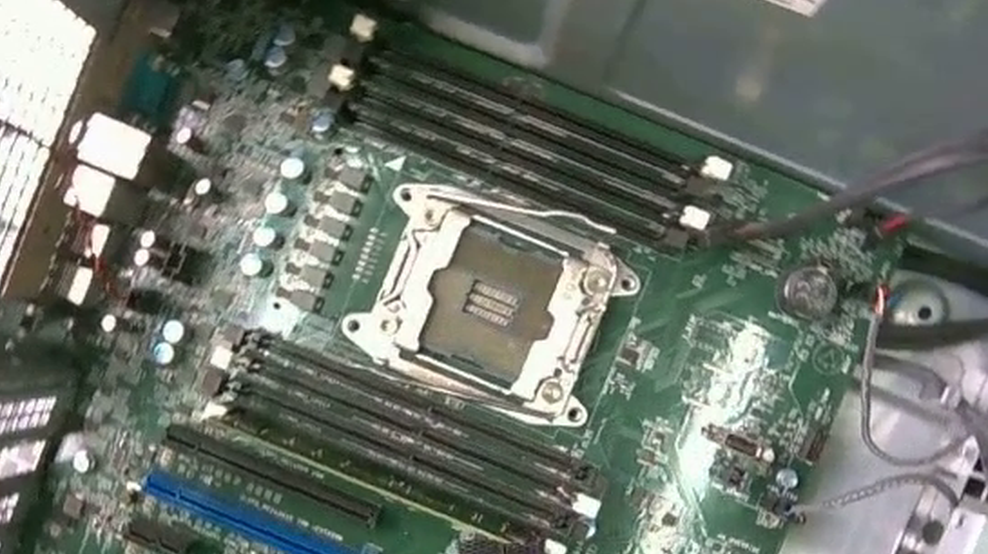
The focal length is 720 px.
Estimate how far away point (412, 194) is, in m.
0.29
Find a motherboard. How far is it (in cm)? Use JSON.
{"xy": [416, 314], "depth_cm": 28.2}
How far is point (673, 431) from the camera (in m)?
0.29
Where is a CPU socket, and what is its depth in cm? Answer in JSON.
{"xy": [495, 296], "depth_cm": 28.5}
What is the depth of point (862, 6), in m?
0.17
